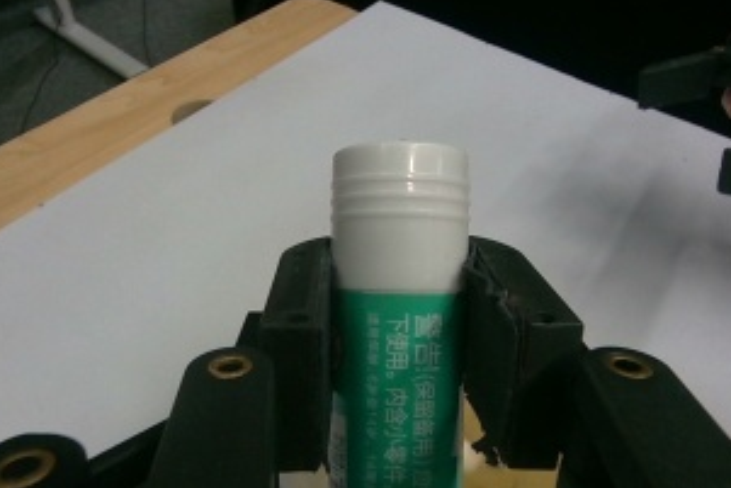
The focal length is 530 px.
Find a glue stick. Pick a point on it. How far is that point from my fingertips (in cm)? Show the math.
Where the fingertips would meet: at (392, 300), depth: about 11.4 cm
Glue stick: at (399, 178), depth: about 8.2 cm
Ahead = object depth - fingertip depth = 8.2 - 11.4 = -3.2 cm
Right of the fingertips: about -0.1 cm
Down from the fingertips: about -2.1 cm
Total distance = sqrt(ahead^2 + right^2 + down^2) = sqrt((-3.2)^2 + (-0.1)^2 + (-2.1)^2) = 3.8 cm
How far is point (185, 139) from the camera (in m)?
0.387
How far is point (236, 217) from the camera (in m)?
0.342
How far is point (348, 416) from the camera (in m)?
0.087
